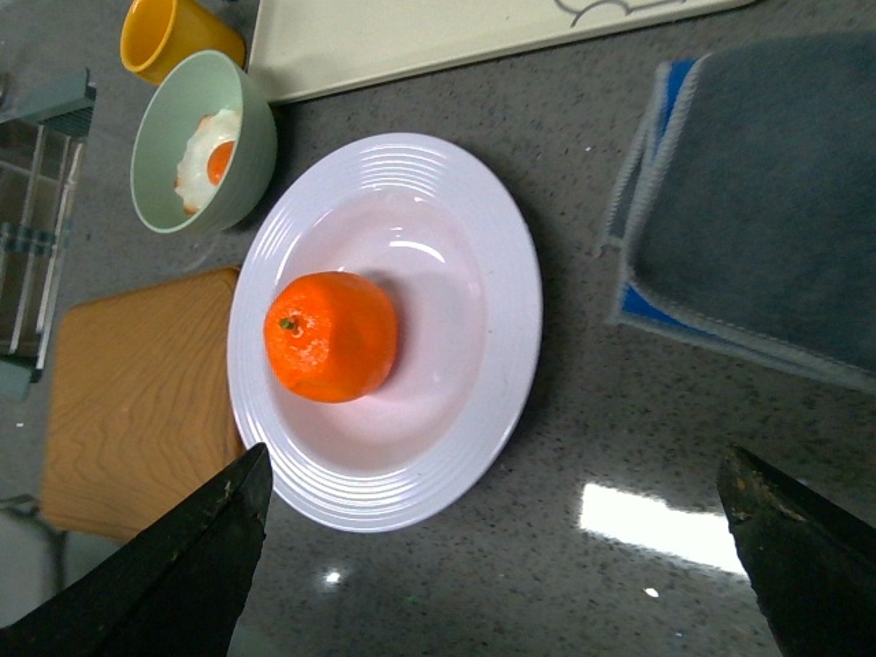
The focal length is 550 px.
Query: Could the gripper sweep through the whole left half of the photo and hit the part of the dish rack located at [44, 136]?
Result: yes
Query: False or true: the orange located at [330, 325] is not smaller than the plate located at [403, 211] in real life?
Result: false
